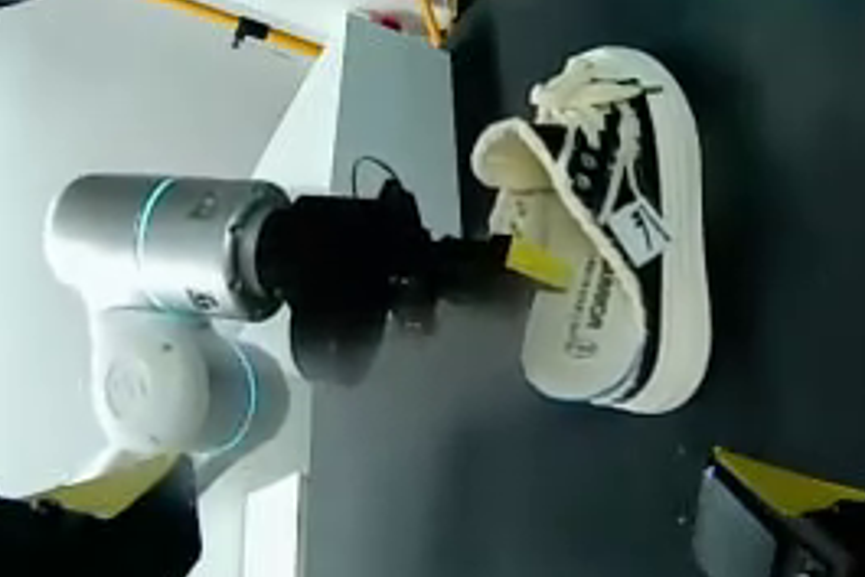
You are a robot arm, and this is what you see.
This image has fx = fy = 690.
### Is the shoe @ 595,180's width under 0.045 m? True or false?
False.

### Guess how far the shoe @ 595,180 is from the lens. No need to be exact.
39 cm.

